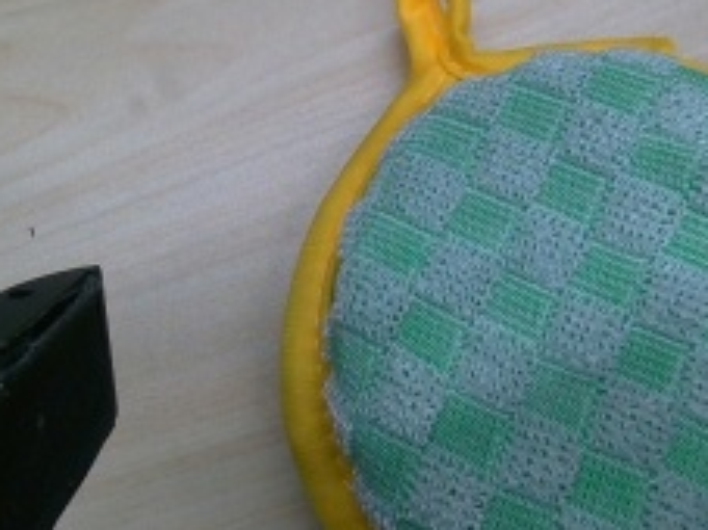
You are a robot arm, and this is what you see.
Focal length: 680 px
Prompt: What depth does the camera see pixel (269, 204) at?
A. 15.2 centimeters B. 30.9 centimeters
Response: A.

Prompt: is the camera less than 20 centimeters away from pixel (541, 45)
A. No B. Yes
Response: B.

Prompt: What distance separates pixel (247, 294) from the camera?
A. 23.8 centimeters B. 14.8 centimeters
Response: B.

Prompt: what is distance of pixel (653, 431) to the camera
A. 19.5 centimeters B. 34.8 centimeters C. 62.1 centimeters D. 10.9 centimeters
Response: D.

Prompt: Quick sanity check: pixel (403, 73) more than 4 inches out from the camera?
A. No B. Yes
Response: B.

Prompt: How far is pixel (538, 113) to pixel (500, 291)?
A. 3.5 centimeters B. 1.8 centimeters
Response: A.

